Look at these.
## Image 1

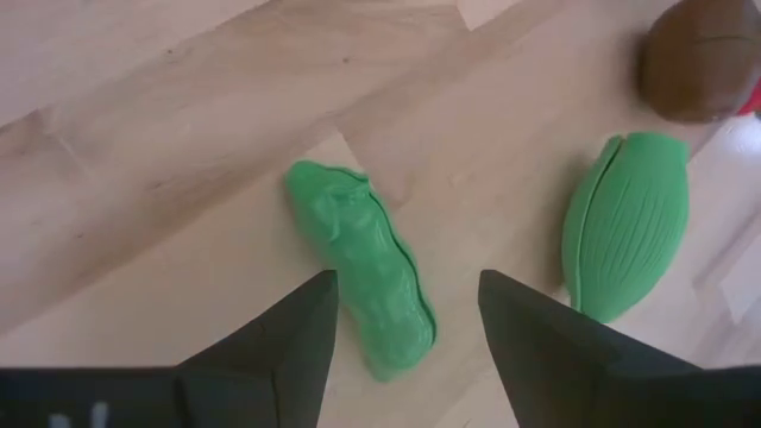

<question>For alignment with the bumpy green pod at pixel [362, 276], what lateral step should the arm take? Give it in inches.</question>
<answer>0.6 inches left</answer>
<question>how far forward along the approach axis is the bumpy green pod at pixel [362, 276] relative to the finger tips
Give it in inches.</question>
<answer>approximately 0.9 inches</answer>
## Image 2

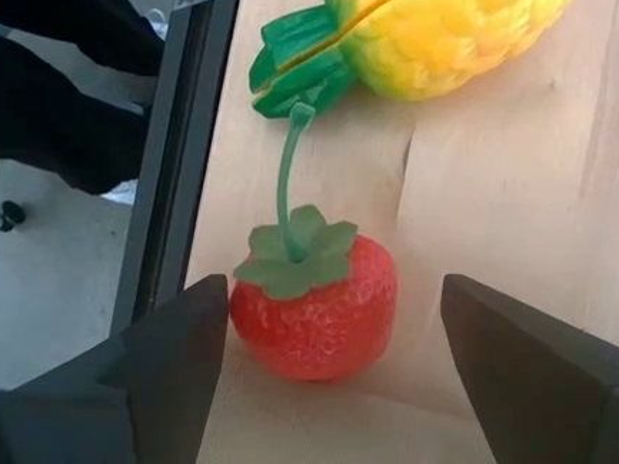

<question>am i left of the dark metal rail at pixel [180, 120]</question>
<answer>no</answer>
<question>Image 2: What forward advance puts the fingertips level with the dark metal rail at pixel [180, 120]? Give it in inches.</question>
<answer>approximately 1.8 inches</answer>
